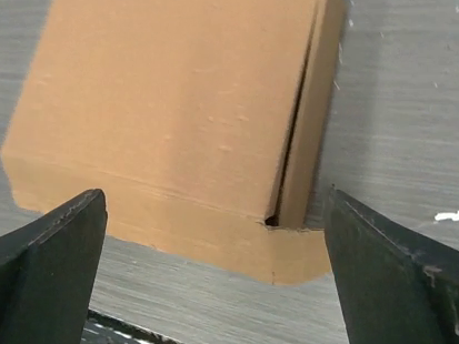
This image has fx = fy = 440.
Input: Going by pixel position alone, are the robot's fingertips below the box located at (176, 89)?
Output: Yes.
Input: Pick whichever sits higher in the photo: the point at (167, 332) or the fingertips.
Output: The fingertips.
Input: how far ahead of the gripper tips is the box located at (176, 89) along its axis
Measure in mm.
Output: 157 millimetres.
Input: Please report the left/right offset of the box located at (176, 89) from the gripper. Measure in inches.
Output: Left 1.1 inches.
